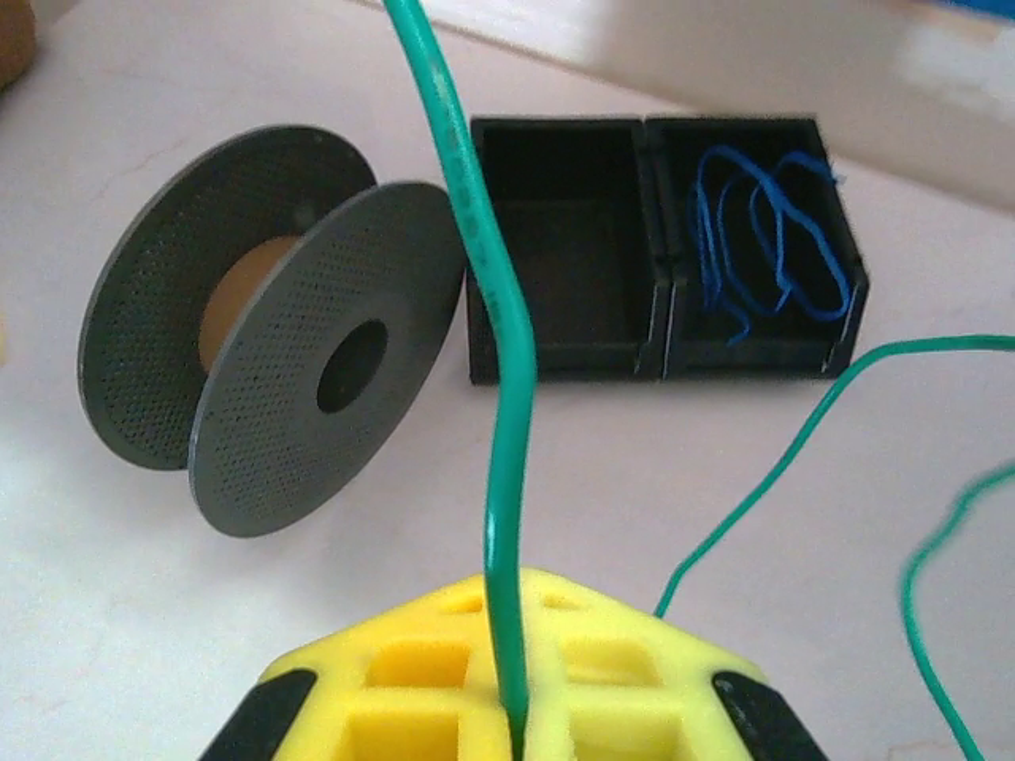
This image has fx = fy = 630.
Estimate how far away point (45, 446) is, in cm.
40.3
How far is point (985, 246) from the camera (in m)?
0.48
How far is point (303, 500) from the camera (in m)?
0.34
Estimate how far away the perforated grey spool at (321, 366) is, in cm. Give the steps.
Physical size ≈ 18.5 cm
Endpoints: (215, 525), (440, 188)
Size in the image = √((440 - 215)² + (525 - 188)²) = 405 px
Depth = focal length × physical size / size in the image = 630 × 18.5 / 405 = 28.8 cm
